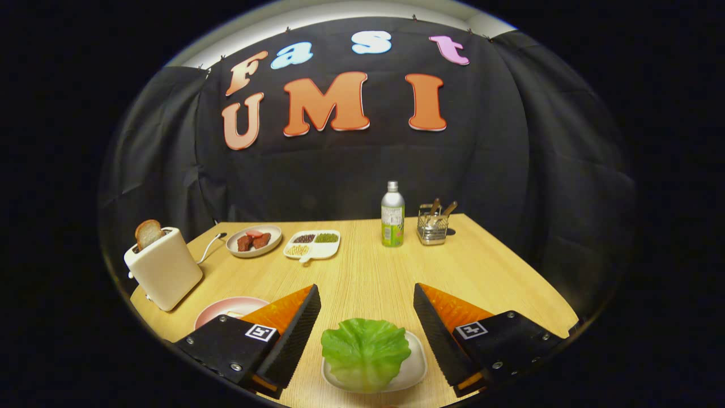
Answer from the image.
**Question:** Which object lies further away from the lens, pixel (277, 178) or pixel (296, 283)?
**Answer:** pixel (277, 178)

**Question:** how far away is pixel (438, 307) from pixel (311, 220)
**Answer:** 78.4 cm

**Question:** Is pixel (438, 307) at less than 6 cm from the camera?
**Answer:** no

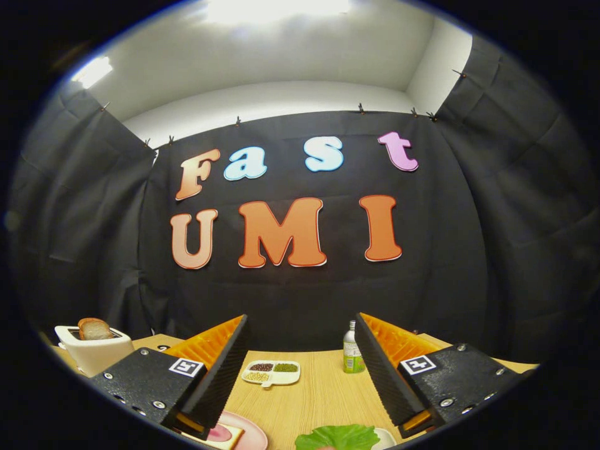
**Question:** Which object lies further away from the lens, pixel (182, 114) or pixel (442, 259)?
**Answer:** pixel (182, 114)

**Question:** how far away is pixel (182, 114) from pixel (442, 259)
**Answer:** 246.5 cm

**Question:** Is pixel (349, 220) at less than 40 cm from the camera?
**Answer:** no

